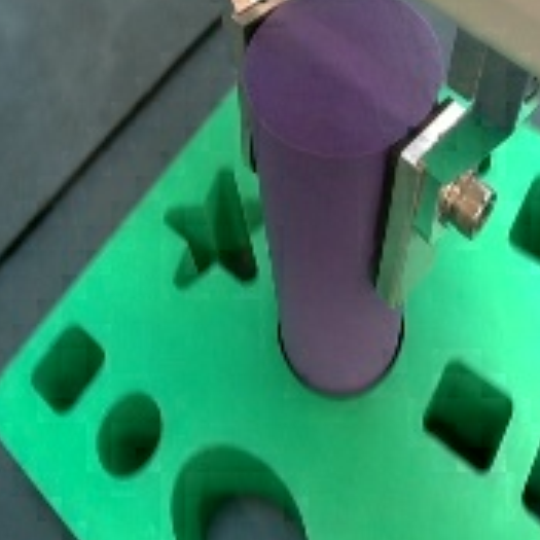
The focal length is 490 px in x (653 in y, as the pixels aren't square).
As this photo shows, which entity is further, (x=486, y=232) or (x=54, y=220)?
(x=54, y=220)

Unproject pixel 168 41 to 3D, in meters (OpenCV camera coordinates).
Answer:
(-0.074, -0.126, 0.366)

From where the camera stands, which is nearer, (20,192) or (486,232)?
(486,232)

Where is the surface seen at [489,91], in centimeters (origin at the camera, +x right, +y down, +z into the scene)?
(4.6, -2.8, 9.9)

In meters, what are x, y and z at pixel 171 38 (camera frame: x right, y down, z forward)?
(-0.072, -0.128, 0.367)

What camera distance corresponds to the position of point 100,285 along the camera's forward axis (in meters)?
0.229

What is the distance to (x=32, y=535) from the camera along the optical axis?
0.761 ft

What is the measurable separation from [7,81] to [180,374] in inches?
8.07

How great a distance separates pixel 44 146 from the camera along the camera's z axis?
323 millimetres

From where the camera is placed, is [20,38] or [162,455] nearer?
[162,455]

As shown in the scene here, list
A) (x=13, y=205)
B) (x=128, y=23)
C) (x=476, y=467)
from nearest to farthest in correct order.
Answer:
(x=476, y=467) < (x=13, y=205) < (x=128, y=23)

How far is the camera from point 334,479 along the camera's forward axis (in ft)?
0.567

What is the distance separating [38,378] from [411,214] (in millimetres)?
177

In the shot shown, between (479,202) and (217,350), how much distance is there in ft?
0.423

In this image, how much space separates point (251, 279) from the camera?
27.0 cm

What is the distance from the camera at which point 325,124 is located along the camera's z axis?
0.363 feet

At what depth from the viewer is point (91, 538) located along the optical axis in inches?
6.97

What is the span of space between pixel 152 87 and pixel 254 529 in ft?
0.818

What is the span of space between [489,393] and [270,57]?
13.0cm

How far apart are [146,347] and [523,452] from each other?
153 mm

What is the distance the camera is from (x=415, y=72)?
0.379ft

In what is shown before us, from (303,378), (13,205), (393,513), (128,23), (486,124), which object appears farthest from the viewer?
(128,23)

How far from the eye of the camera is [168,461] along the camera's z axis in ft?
0.609
